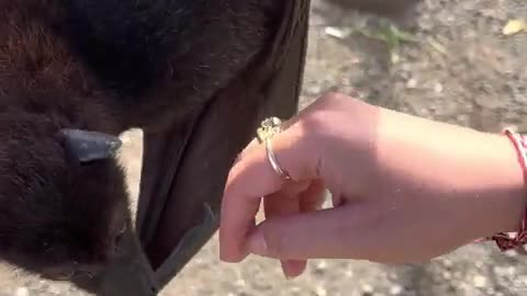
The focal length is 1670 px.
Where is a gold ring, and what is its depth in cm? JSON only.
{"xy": [266, 139], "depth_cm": 63.9}
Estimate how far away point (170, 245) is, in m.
0.91
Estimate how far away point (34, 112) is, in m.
0.77
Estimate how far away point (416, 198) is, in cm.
62.9
